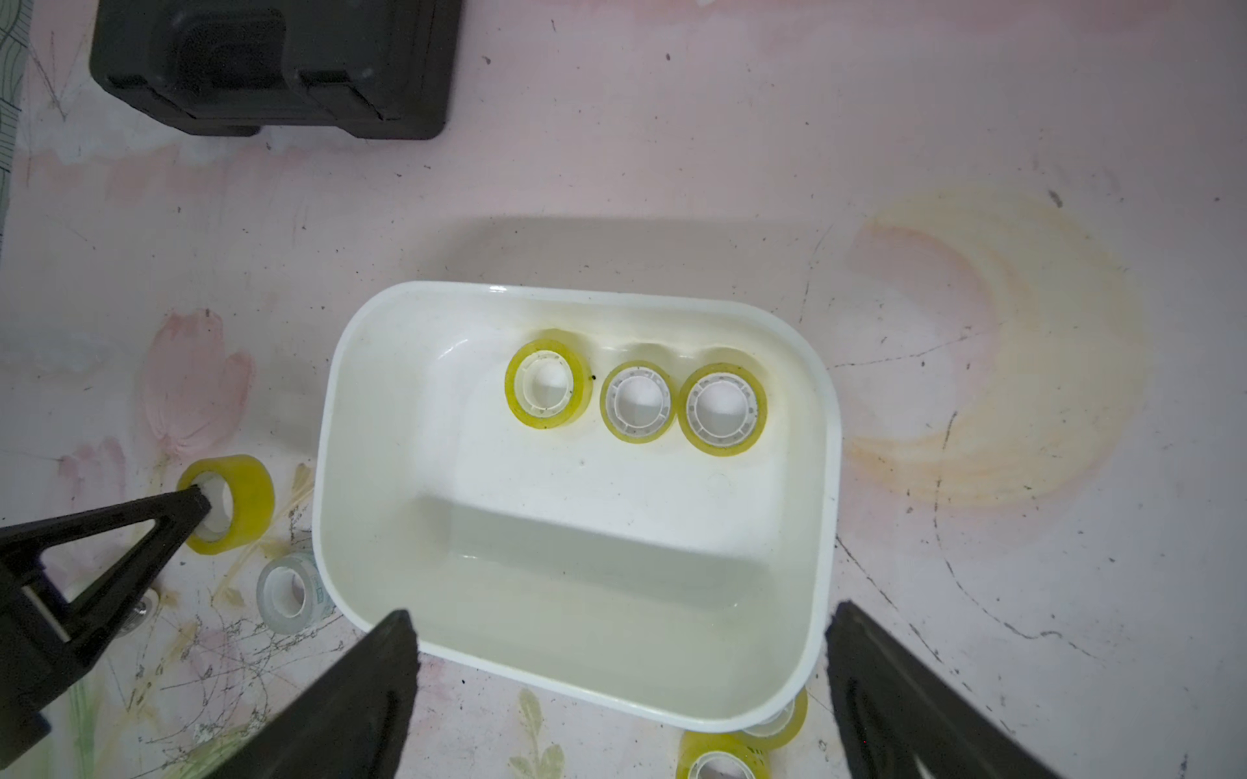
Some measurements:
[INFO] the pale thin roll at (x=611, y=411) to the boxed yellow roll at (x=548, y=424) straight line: 0.036 metres
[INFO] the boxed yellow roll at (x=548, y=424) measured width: 0.051 metres
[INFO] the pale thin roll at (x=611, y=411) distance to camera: 0.247 metres
